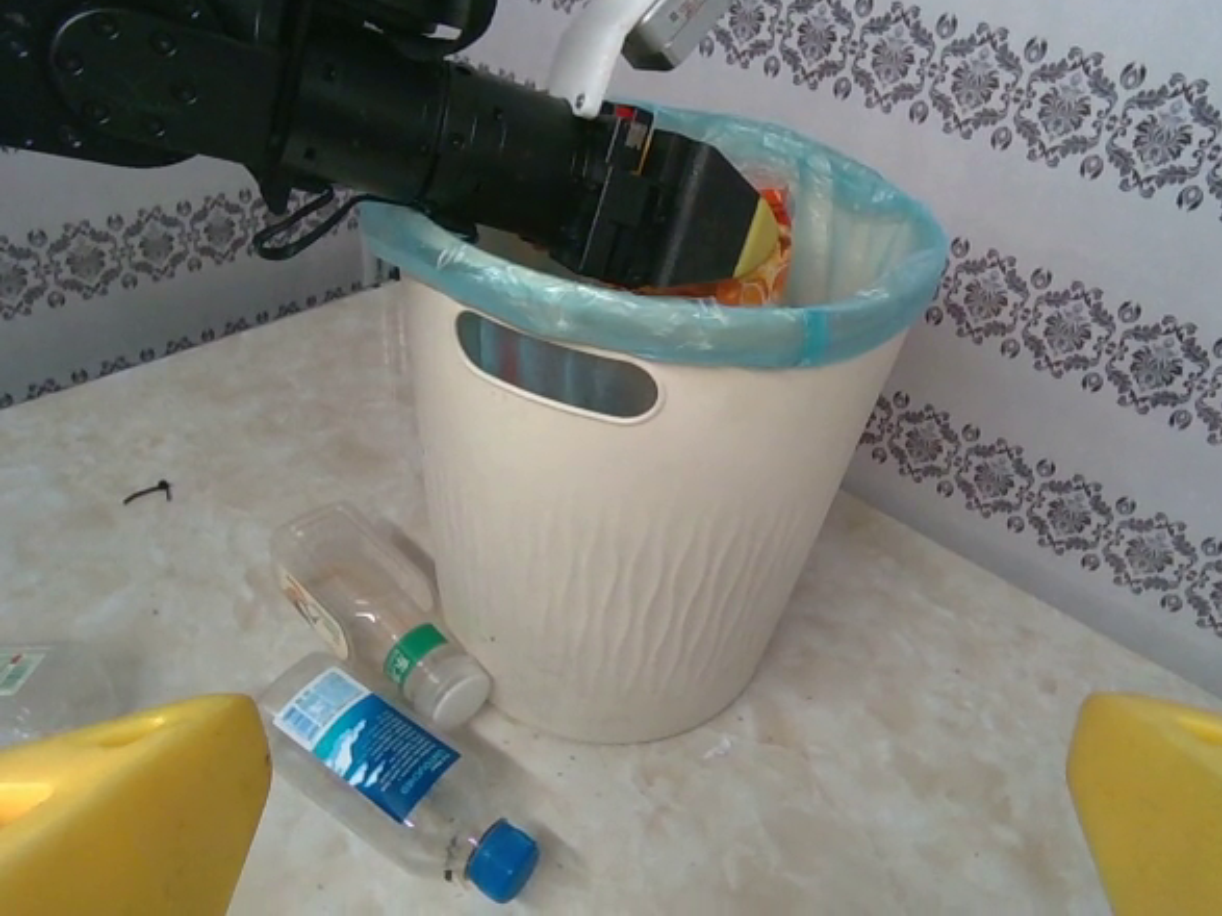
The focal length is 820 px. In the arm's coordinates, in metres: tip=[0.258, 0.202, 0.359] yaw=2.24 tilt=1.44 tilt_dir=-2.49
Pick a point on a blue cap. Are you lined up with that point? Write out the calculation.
Blue cap: at (506, 854)
Going straight down, the gripper lands: below the picture
Offset right in the picture ~ -0.029 m
Offset up in the picture ~ 0.148 m
Picture right, in the arm's axes = (cos(yaw), sin(yaw)) = (cos(2.24), sin(2.24)) = (-0.620, 0.784)
Picture up, in the arm's axes = (-sin(yaw), cos(yaw)) = (-0.784, -0.620)
Move = offset right * picture right + offset up * picture up = -0.029 * (-0.620, 0.784) + 0.148 * (-0.784, -0.620) = (-0.098, -0.114) m
Goal = tip + move = (0.258, 0.202) + (-0.098, -0.114) = (0.160, 0.088) m
Length of the move = sqrt((-0.098)**2 + (-0.114)**2) = 0.150 m
Lined up (within 0.02 m)? 0.150 >= 0.02, so no
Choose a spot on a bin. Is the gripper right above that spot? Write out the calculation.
Bin: at (635, 456)
Going straight down, the gripper lands: below the picture
Offset right in the picture ~ 0.005 m
Offset up in the picture ~ 0.213 m
Picture right, in the arm's axes = (cos(yaw), sin(yaw)) = (cos(2.24), sin(2.24)) = (-0.620, 0.784)
Picture up, in the arm's axes = (-sin(yaw), cos(yaw)) = (-0.784, -0.620)
Move = offset right * picture right + offset up * picture up = 0.005 * (-0.620, 0.784) + 0.213 * (-0.784, -0.620) = (-0.170, -0.128) m
Goal = tip + move = (0.258, 0.202) + (-0.170, -0.128) = (0.088, 0.074) m
Length of the move = sqrt((-0.170)**2 + (-0.128)**2) = 0.213 m
Lined up (within 0.02 m)? 0.213 >= 0.02, so no
